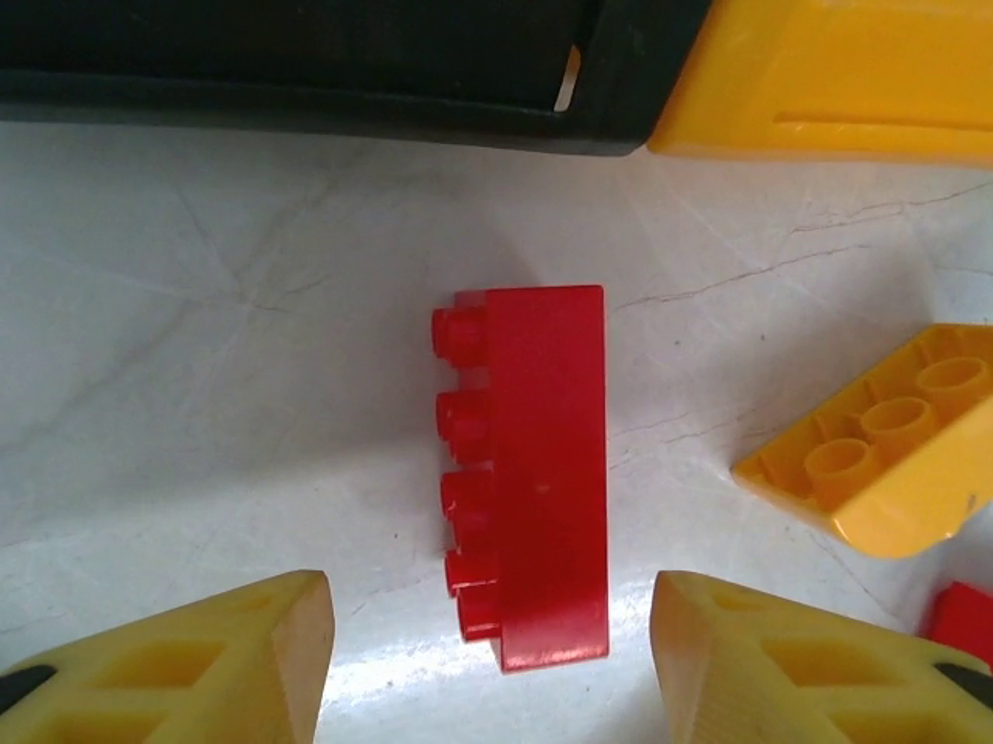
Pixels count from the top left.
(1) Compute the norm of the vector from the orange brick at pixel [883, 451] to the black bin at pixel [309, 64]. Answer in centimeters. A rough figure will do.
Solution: 13cm
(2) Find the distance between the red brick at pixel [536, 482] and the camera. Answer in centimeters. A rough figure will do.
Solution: 10cm
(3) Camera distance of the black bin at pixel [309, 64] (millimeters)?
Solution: 80mm
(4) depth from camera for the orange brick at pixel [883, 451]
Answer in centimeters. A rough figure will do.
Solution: 12cm
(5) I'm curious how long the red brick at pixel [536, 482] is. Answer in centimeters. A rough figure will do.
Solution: 6cm
